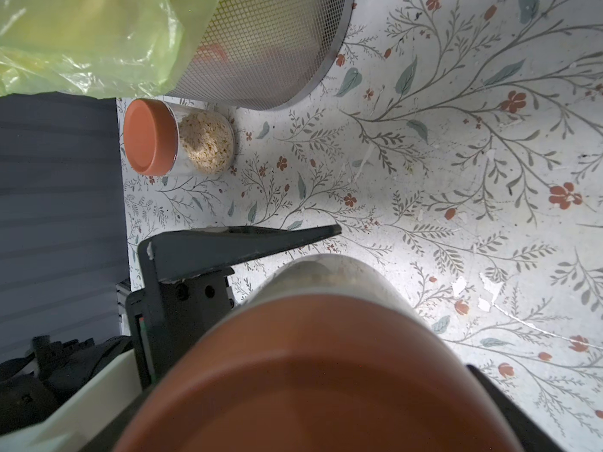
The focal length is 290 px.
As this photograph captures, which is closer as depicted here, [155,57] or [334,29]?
[155,57]

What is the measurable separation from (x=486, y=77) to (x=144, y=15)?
9.35 inches

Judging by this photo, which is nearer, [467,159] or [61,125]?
[467,159]

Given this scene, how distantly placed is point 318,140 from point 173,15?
20.7cm

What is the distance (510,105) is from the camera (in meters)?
0.21

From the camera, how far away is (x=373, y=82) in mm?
279

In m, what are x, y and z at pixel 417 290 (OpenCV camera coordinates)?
(0.115, 0.060, 0.278)

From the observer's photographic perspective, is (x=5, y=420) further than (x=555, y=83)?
No

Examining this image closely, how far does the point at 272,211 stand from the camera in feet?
1.27

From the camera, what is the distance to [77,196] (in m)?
0.65

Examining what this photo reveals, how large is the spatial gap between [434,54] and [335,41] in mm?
100

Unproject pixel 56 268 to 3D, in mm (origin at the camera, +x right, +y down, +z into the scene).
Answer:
(-499, 81, 643)

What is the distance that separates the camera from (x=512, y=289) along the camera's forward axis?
0.743ft

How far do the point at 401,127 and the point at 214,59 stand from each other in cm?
17.0

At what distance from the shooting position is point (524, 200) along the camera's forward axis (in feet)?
0.70

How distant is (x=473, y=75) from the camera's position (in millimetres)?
224

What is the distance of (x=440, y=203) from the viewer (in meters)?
0.25
